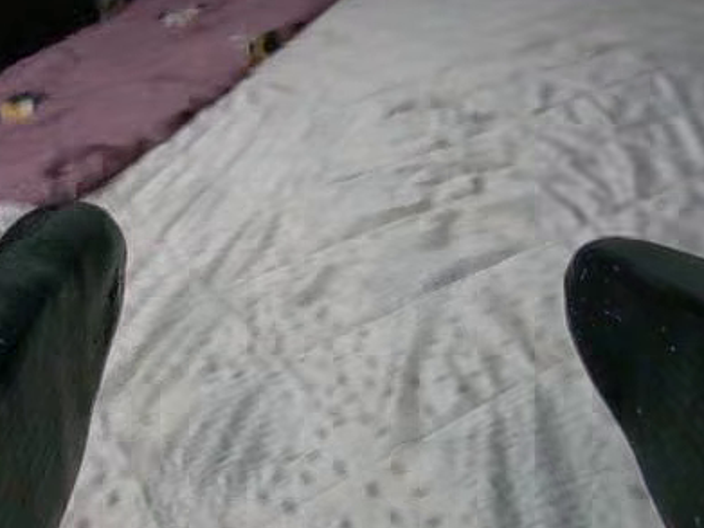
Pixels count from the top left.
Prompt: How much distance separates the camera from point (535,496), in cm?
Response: 32.8 centimeters.

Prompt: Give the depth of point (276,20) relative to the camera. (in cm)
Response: 112.4 centimeters.

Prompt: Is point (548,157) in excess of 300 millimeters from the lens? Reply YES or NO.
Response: YES.

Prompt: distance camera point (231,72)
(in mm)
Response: 945 millimeters.

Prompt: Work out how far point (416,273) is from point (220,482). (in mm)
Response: 202 millimeters.

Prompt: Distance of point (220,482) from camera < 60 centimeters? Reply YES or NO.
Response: YES.

